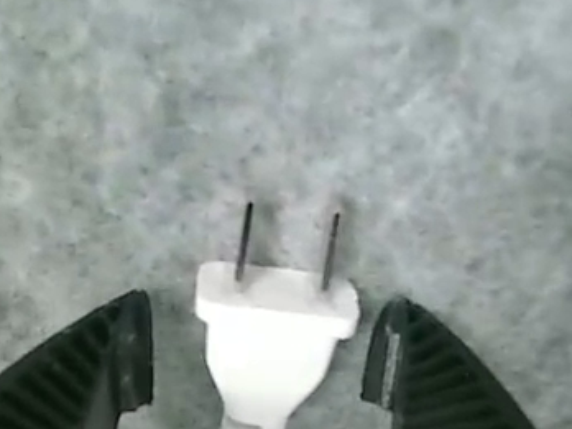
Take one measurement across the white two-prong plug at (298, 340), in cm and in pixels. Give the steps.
Real size ≈ 2.4 cm
Edge pixels: (205, 354), (353, 332)
Size in the image = √((353 - 205)² + (354 - 332)²) = 150 px
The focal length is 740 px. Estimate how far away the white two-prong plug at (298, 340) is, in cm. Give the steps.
Distance from the camera = focal length · real size / size in the image = 740 · 2.4 / 150 = 11.8 cm
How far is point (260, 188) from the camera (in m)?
0.112
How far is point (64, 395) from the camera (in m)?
0.099
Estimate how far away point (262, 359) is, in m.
0.119
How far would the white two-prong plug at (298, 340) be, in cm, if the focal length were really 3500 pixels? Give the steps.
Distance from the camera = focal length · real size / size in the image = 3500 · 2.4 / 150 = 56.0 cm
